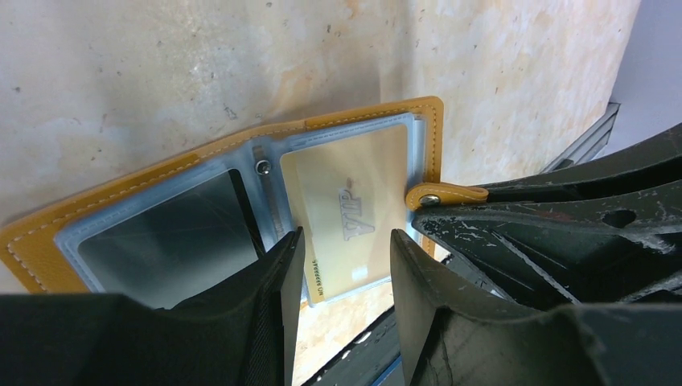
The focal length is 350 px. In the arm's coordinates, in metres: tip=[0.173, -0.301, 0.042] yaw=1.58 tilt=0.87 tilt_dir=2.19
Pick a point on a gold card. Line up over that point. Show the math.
Gold card: at (344, 174)
Spot straight below the gripper: (334, 231)
Error right in the image ~ 0.002 m
Error up in the image ~ 0.027 m
Image right, in the arm's axes = (cos(yaw), sin(yaw)) = (cos(1.58), sin(1.58)) = (-0.009, 1.000)
Image up, in the arm's axes = (-sin(yaw), cos(yaw)) = (-1.000, -0.009)
Move = error right * image right + error up * image up = 0.002 * (-0.009, 1.000) + 0.027 * (-1.000, -0.009) = (-0.027, 0.002) m
Target = tip + move = (0.173, -0.301) + (-0.027, 0.002) = (0.146, -0.299) m
Distance to move = sqrt((-0.027)**2 + 0.002**2) = 0.027 m
Lined up to begin with (within 0.02 m)? 0.027 >= 0.02, so no
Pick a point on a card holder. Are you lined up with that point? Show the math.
Card holder: at (152, 236)
Spot straight below the gripper: (334, 231)
Error right in the image ~ -0.068 m
Error up in the image ~ 0.020 m
Image right, in the arm's axes = (cos(yaw), sin(yaw)) = (cos(1.58), sin(1.58)) = (-0.009, 1.000)
Image up, in the arm's axes = (-sin(yaw), cos(yaw)) = (-1.000, -0.009)
Move = error right * image right + error up * image up = -0.068 * (-0.009, 1.000) + 0.020 * (-1.000, -0.009) = (-0.019, -0.068) m
Target = tip + move = (0.173, -0.301) + (-0.019, -0.068) = (0.154, -0.369) m
Distance to move = sqrt((-0.019)**2 + (-0.068)**2) = 0.071 m
Lined up (within 0.02 m)? 0.071 >= 0.02, so no
